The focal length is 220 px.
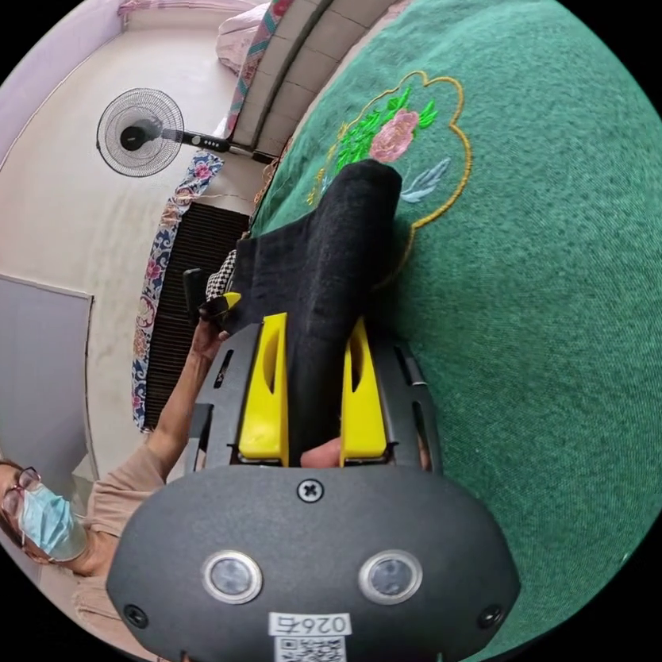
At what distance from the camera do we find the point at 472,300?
110 millimetres

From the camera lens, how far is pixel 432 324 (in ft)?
0.444

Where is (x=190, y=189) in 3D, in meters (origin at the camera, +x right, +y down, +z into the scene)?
(-1.008, -1.020, 1.237)

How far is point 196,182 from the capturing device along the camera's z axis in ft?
4.085

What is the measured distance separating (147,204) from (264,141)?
1.025 meters

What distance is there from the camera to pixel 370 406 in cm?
7.5

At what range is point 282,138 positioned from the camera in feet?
4.223

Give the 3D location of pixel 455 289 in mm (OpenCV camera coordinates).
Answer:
(74, -24, 121)

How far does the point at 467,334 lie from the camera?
11.2cm

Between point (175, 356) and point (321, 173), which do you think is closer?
point (321, 173)

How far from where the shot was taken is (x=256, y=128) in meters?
1.172

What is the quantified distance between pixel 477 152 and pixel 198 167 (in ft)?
6.273

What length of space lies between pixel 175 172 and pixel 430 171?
6.509ft

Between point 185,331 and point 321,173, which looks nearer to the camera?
point 321,173

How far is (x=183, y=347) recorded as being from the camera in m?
1.317

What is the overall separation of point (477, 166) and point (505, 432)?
0.501 ft

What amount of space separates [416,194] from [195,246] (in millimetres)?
1588

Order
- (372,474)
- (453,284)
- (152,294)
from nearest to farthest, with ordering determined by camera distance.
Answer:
(372,474)
(453,284)
(152,294)

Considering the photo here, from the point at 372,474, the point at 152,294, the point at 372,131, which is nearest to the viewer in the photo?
the point at 372,474

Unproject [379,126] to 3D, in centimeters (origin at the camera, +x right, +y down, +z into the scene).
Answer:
(6.2, -24.8, 20.3)

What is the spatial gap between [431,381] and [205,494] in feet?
0.420

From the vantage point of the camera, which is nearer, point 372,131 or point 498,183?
point 498,183

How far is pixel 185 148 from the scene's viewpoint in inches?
47.08
